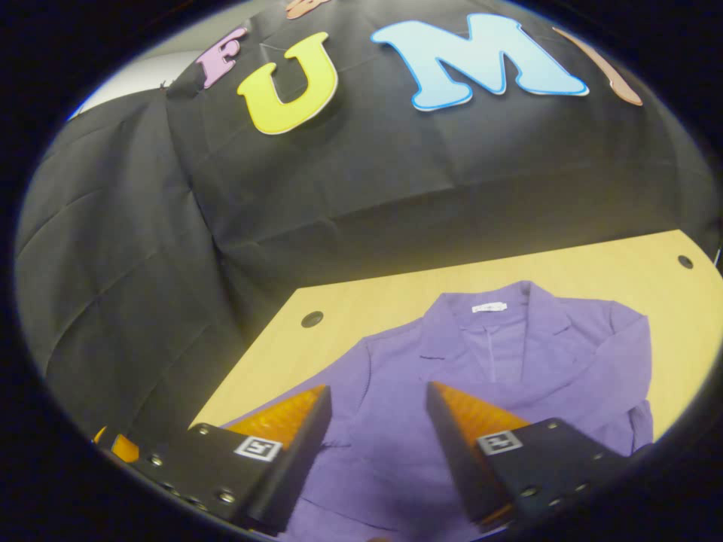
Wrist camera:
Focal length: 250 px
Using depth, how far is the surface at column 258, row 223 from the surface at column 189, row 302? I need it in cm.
47.1
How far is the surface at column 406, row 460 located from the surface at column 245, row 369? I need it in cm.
37.1
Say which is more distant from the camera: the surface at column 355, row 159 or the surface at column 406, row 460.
surface at column 355, row 159
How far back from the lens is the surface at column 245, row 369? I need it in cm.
40.9
